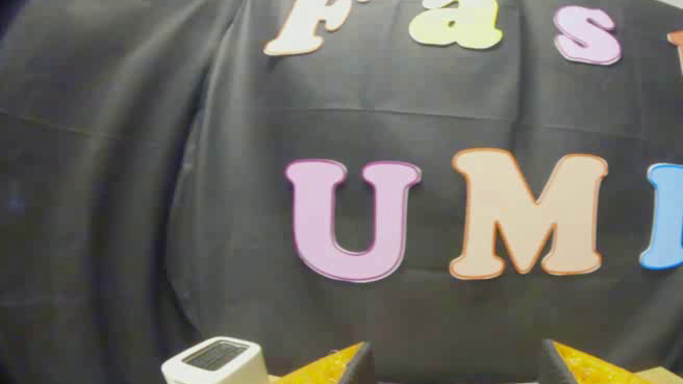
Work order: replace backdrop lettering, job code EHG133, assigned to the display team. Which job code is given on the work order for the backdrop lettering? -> EHG133
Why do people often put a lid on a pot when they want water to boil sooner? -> A lid traps heat and steam, so the water heats up faster.
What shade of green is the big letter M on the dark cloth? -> The letter M isn't green; it is a peachy tan with an orange edge.
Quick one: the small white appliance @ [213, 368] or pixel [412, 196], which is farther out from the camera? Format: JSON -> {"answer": "pixel [412, 196]"}
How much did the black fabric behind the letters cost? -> The photo can't tell us that.
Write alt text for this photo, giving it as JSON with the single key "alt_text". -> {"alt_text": "Colourful cut-out letters on a black cloth backdrop, with gripper fingertips and a white object at the bottom edge"}
